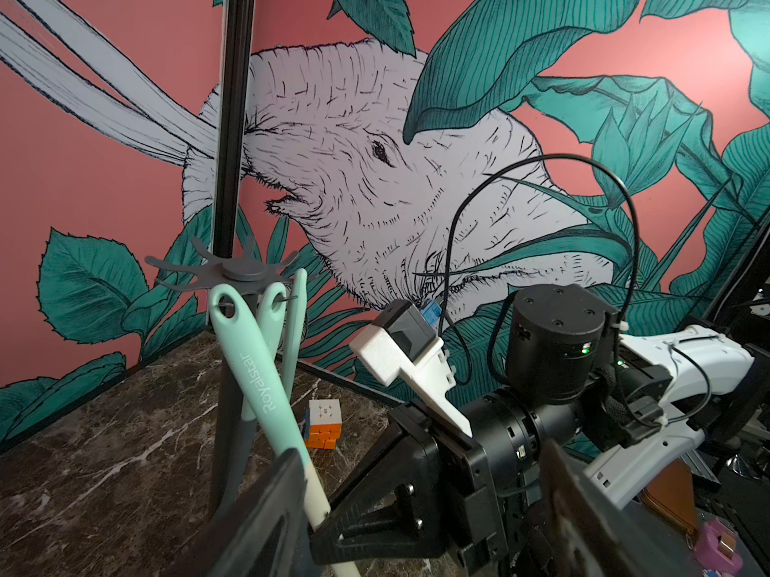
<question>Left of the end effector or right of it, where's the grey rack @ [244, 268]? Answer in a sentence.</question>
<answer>Relative to my fingers, the grey rack @ [244, 268] is on my left.</answer>
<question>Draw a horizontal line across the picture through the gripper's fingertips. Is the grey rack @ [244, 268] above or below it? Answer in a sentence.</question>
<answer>The grey rack @ [244, 268] appears above the gripper's fingertips in the picture.</answer>
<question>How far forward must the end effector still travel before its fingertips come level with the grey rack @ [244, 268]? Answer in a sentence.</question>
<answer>Along the gripper's pointing direction, the grey rack @ [244, 268] lies ahead of the fingertips by 13.2 cm.</answer>
